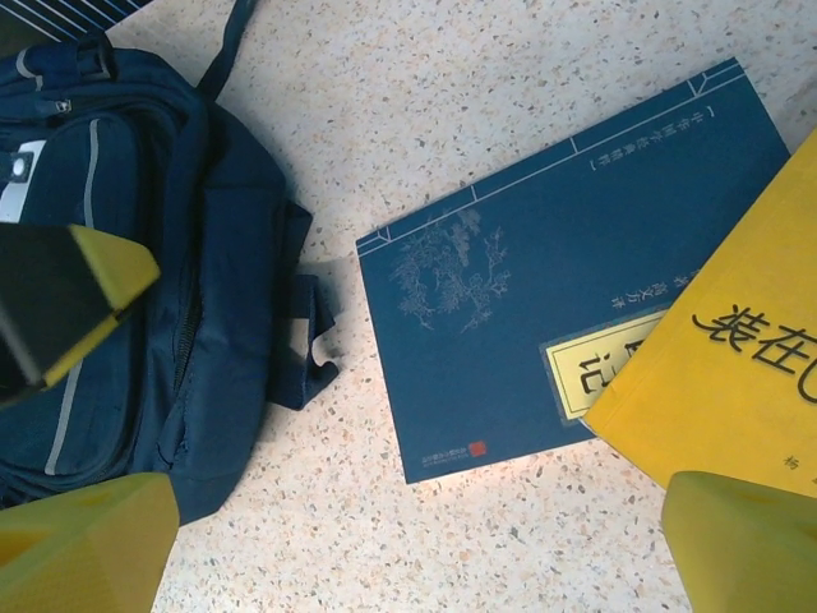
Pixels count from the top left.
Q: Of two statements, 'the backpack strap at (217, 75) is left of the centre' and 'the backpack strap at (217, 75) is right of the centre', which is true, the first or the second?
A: the first
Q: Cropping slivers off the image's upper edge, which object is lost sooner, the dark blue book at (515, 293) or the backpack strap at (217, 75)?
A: the backpack strap
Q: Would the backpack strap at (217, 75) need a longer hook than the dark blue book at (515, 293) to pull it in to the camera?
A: yes
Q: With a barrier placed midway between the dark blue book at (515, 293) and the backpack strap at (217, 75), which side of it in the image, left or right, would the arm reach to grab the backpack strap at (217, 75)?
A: left
